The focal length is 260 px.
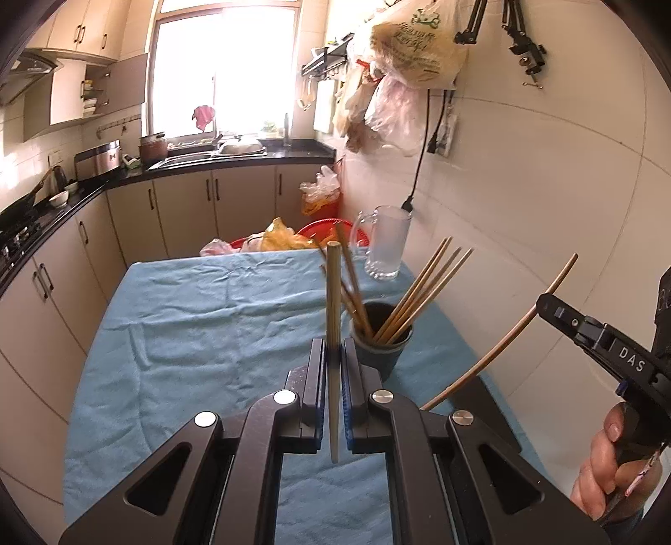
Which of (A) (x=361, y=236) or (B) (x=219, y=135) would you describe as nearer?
(A) (x=361, y=236)

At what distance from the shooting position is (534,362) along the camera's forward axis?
14.96 inches

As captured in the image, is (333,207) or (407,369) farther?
(333,207)

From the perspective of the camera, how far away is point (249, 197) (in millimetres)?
1394

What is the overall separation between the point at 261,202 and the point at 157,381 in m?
1.296

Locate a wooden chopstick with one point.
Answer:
[333, 293]

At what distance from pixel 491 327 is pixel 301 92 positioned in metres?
1.851

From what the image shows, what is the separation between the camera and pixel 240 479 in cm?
4.4

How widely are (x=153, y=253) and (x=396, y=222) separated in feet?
5.155

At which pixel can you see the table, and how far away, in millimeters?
[188, 335], 384 millimeters

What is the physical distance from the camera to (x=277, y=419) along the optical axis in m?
0.070

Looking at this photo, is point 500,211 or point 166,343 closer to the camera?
point 166,343

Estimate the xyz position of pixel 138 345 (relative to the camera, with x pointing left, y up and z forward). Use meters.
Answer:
(0.338, -0.114, 0.341)

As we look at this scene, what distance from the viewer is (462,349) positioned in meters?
0.424

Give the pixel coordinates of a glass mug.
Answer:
(387, 243)

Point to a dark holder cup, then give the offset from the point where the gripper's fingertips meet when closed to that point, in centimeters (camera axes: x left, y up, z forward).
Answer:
(384, 352), offset (-6.3, -5.5, 17.3)

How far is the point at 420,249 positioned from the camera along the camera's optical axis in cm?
75.5

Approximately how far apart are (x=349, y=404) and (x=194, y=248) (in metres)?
1.664

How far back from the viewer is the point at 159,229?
130.7cm

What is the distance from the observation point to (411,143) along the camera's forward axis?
636 mm

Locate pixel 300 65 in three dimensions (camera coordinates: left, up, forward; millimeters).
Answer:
(240, 1553, 1383)
